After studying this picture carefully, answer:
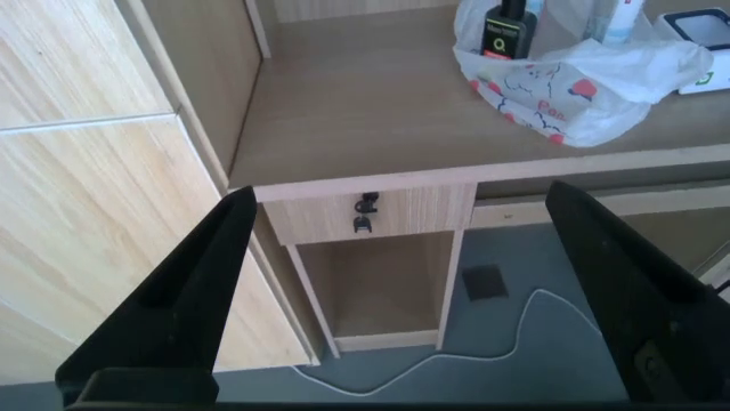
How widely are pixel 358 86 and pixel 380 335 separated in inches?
22.62

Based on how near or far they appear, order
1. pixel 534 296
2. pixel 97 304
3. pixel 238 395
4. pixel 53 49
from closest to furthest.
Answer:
1. pixel 53 49
2. pixel 97 304
3. pixel 238 395
4. pixel 534 296

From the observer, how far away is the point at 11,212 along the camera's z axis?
44.2 cm

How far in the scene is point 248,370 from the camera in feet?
3.039

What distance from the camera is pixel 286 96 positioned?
1.799 ft

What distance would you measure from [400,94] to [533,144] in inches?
7.64

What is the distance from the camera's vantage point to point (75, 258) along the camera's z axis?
514 millimetres

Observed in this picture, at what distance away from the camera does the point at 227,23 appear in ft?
1.589

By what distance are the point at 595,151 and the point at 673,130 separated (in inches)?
4.26

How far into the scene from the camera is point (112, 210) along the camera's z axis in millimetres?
449

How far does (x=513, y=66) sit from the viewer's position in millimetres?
463

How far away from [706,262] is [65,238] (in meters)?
1.045

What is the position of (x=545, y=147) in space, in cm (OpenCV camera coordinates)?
(21.3, -7.5, 45.3)

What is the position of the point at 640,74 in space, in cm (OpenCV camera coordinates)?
(26.8, -13.4, 37.2)

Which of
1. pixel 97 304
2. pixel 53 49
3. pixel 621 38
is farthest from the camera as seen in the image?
pixel 97 304

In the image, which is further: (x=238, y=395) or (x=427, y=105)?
(x=238, y=395)

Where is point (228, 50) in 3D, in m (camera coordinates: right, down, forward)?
(-0.181, -0.205, 0.482)

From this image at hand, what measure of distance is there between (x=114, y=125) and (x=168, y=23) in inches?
4.45

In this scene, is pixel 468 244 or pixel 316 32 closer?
pixel 316 32

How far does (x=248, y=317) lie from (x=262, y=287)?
11.0 centimetres

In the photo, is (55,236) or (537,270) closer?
(55,236)

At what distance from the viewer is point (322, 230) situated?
20.56 inches

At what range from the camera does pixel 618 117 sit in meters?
0.404
